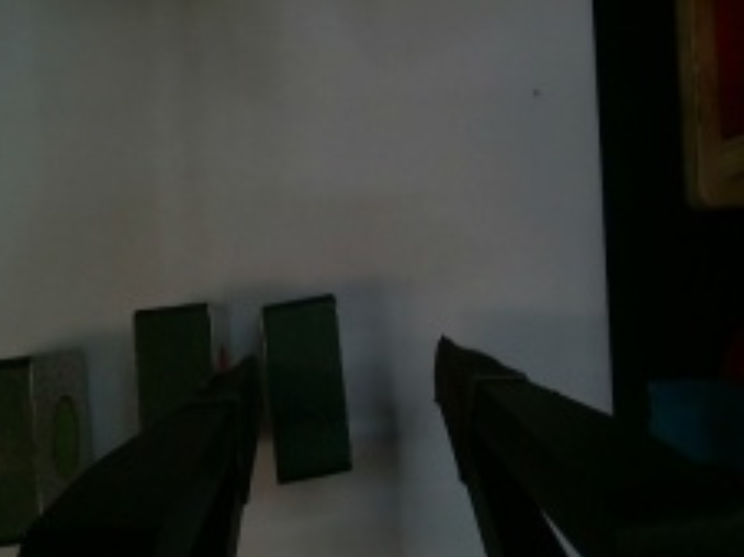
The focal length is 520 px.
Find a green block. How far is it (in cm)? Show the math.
Location: (304, 367)
Opposite edges: (267, 394), (342, 386)
Apparent size = √((342 - 267)² + (394 - 386)²) = 75 px
Actual size ≈ 2.1 cm
Distance from the camera = focal length · actual size / apparent size = 520 · 2.1 / 75 = 14.6 cm
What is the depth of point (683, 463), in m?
0.08
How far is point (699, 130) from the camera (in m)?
0.18
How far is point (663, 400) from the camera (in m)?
0.19
